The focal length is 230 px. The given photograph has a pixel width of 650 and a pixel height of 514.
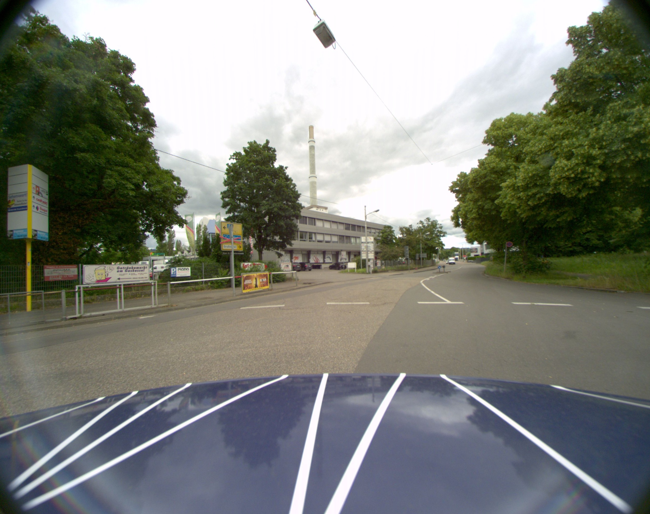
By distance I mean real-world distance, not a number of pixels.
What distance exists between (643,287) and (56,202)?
26113 mm

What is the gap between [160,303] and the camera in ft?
32.9

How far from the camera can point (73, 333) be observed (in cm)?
633

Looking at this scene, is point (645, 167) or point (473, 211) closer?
point (645, 167)

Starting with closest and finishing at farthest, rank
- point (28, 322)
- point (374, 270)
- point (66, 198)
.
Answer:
point (28, 322)
point (66, 198)
point (374, 270)

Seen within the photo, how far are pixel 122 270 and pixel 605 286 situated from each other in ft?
74.5

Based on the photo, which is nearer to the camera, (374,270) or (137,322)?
(137,322)

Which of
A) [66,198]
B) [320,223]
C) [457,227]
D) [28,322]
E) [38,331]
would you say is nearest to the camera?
[38,331]

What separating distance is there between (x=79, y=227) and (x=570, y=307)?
20499mm

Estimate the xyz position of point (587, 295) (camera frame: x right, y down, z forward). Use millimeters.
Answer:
(11785, 1621, 10311)

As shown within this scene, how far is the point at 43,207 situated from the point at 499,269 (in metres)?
30.7

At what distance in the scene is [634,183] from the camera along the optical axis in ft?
29.4

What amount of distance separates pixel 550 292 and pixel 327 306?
11604 millimetres

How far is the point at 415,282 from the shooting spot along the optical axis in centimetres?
1769

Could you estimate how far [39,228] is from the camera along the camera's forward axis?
26.9 feet

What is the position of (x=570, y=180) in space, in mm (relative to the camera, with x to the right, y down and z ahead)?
(9717, -3131, 9089)

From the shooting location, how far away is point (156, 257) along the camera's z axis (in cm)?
7786

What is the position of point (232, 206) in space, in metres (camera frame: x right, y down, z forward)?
(-6.77, -3.85, 16.49)

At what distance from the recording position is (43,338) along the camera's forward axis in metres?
5.99

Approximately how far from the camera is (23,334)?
614 centimetres

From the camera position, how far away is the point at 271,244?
864 inches

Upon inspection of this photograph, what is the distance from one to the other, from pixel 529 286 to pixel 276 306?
1590 cm

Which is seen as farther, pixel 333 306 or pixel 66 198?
pixel 66 198
